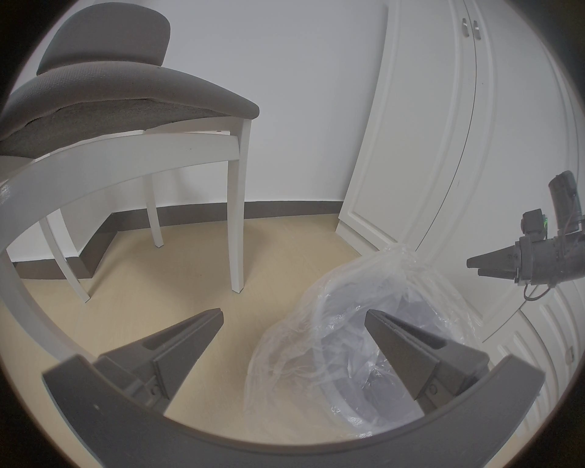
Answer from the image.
Q1. What distance separates the spot at pixel x=202, y=239 from the camera? Reply in plain English.
A1. 58.3 cm or so.

Q2. How far off is the spot at pixel x=206, y=146 from whoever took this picture? Reply in plain English.
A2. I'd say 17.0 cm.

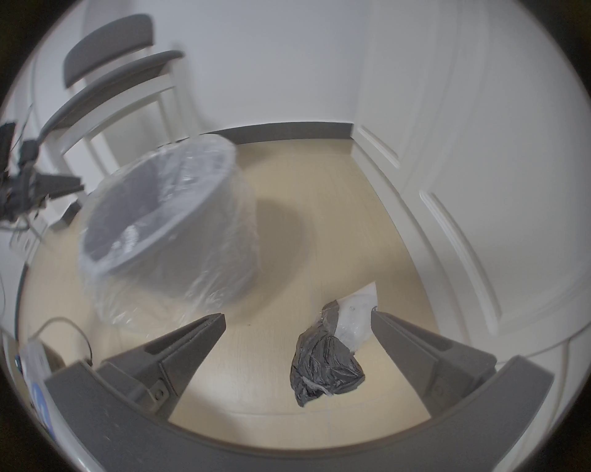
Q3. What distance separates the spot at pixel x=272, y=314 from the camera? Reply in plain English.
A3. 28.2 cm or so.

Q4. How far off is the spot at pixel x=313, y=354 from whoever took this picture? Reply in plain English.
A4. I'd say 16.5 cm.

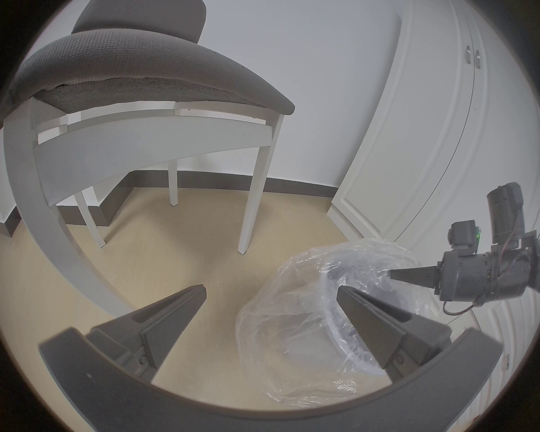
Q5. What distance separates the spot at pixel x=197, y=204 from the camera? Reply in plain English.
A5. 61.0 cm or so.

Q6. How far off is the spot at pixel x=146, y=287 from whoever took this picture? Reply in plain English.
A6. I'd say 29.1 cm.

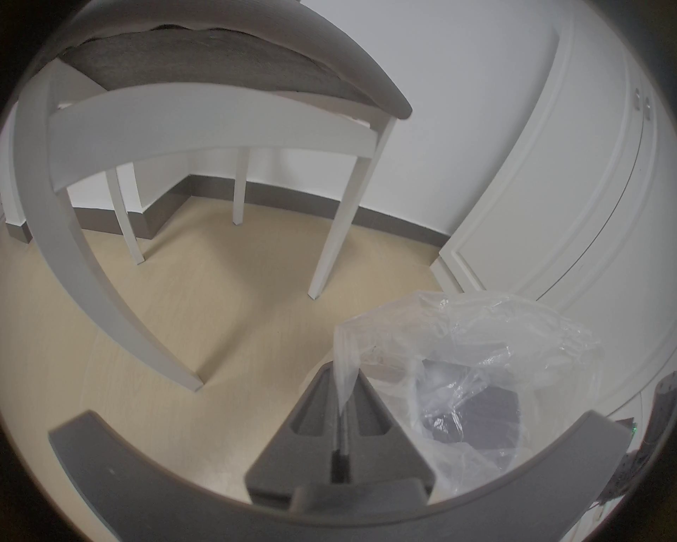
Q7. What distance separates the spot at pixel x=182, y=223 from the camera? Reply in plain English.
A7. 47.8 cm or so.

Q8. How far off is the spot at pixel x=387, y=218 from whoever took this picture? Reply in plain English.
A8. I'd say 81.7 cm.

